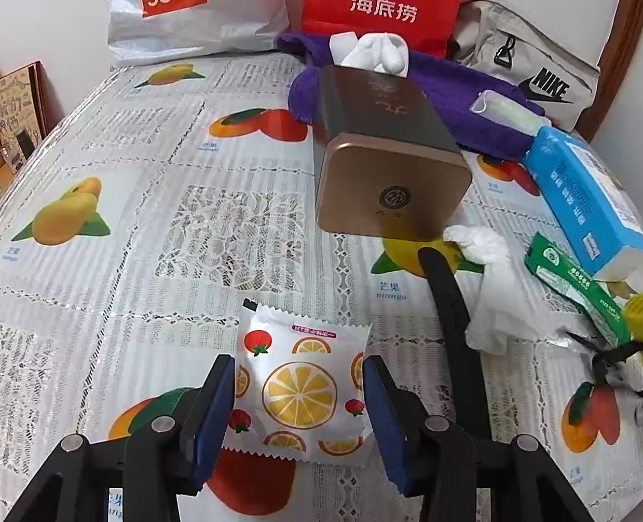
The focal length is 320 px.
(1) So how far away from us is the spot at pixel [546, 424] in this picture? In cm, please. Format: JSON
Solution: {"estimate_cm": 13.4}
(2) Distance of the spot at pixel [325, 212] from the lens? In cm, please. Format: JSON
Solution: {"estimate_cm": 17.8}
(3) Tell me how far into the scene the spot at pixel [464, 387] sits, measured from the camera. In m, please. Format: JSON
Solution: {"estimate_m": 0.140}
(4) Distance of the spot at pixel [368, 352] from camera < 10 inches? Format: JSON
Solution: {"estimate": true}
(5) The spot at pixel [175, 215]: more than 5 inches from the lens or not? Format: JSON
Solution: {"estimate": true}
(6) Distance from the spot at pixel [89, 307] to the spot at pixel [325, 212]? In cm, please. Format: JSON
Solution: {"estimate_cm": 14.1}
